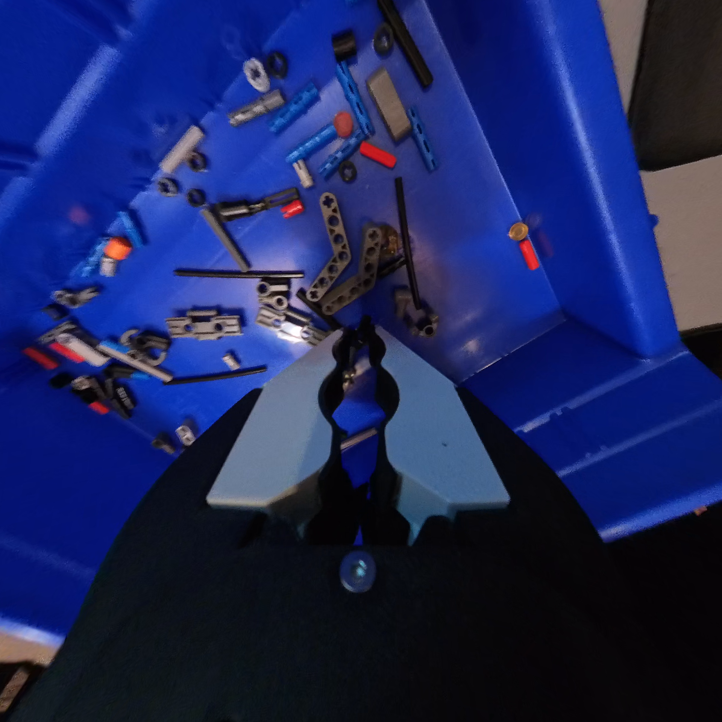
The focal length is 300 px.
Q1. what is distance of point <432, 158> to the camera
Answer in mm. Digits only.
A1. 131

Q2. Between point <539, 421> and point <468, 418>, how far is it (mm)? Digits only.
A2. 87

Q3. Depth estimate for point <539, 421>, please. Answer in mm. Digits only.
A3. 147

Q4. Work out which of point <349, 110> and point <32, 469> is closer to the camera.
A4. point <349, 110>

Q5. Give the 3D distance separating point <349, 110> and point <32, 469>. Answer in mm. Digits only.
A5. 230

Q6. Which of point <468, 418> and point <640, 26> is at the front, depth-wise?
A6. point <468, 418>

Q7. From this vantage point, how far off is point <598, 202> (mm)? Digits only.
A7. 103

